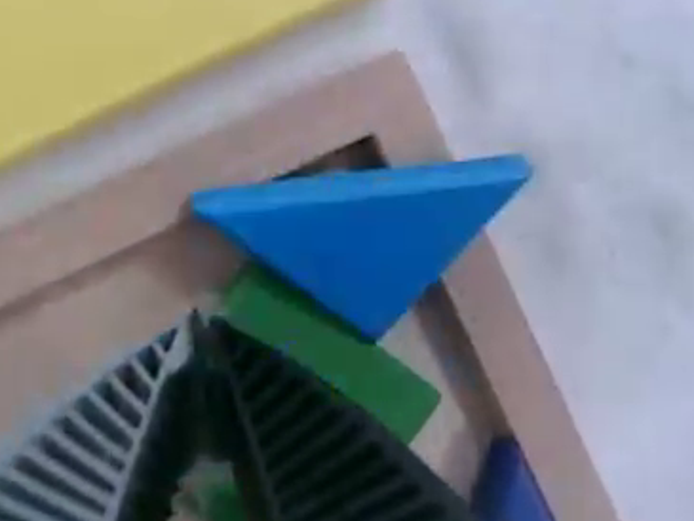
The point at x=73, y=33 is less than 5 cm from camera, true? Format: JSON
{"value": false}

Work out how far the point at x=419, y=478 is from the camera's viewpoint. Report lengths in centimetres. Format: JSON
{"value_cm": 9.2}

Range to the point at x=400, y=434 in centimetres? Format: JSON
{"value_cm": 13.5}

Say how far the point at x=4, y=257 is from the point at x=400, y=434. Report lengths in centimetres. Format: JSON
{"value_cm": 6.4}

